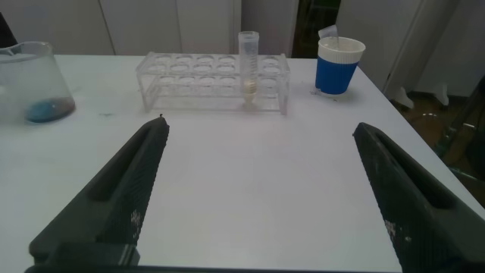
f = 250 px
> What's the actual width across the cup seen at <341, 50>? Tell me briefly.
The real width of the cup seen at <341, 50> is roughly 6.3 cm.
> How much length does the cup seen at <341, 50> have? Tell me briefly.
Along its longest axis, the cup seen at <341, 50> measures 10.1 cm.
